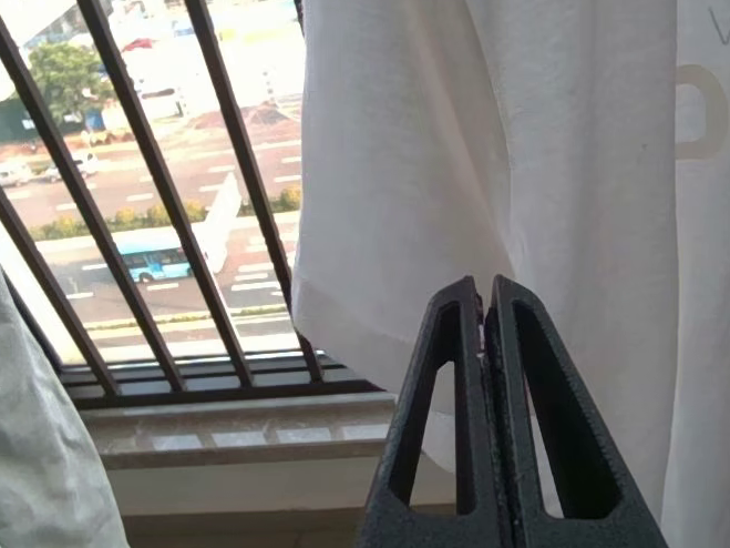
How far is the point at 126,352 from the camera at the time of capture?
4.581 ft

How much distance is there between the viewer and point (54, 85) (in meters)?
1.09

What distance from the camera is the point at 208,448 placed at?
1277mm

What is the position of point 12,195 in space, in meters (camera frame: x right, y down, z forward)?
(-0.570, -0.124, 1.222)

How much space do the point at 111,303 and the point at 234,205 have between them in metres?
0.35

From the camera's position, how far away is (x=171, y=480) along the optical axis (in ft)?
4.54

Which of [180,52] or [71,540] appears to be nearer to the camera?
[71,540]

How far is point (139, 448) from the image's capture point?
1298 mm

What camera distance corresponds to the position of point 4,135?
1154mm

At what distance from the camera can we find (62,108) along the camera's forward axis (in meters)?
1.10

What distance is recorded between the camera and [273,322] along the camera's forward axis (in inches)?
51.42

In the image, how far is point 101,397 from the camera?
1353mm

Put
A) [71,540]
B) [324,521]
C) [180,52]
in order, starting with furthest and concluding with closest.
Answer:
[324,521], [180,52], [71,540]

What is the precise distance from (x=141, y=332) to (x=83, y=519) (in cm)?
59.0

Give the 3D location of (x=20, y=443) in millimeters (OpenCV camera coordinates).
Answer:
(-326, 162, 694)

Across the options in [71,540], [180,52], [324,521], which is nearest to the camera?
[71,540]

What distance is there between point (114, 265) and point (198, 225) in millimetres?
178

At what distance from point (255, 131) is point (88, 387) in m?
0.63

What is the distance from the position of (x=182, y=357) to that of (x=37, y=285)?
10.93 inches

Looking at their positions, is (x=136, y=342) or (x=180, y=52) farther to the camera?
(x=136, y=342)

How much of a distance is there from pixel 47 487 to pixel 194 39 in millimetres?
606

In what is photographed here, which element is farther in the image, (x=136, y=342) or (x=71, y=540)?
(x=136, y=342)

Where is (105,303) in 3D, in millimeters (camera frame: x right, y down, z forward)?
(-467, 56, 1337)
